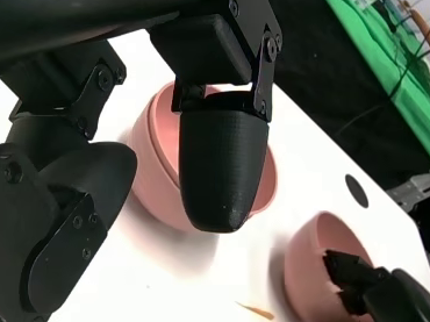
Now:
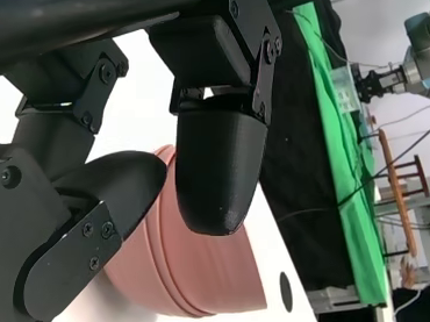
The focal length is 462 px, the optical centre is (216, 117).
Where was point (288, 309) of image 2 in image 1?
[365, 206]
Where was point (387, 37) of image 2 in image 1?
out of view
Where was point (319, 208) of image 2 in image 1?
[374, 107]
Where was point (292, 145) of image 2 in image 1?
[323, 59]
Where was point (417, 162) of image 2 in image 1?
out of view
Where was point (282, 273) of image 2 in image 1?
[348, 176]
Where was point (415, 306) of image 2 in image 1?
out of view
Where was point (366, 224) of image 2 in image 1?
[426, 105]
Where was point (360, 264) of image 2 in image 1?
out of view
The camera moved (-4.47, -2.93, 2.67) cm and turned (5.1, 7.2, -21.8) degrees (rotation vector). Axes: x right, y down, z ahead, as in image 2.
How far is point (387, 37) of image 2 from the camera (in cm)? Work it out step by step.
Same point in image 1: out of view, so can't triangulate
Estimated depth ~ 202.7 cm
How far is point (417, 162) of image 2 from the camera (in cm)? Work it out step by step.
Same point in image 1: out of view, so can't triangulate
Estimated depth ~ 133.9 cm
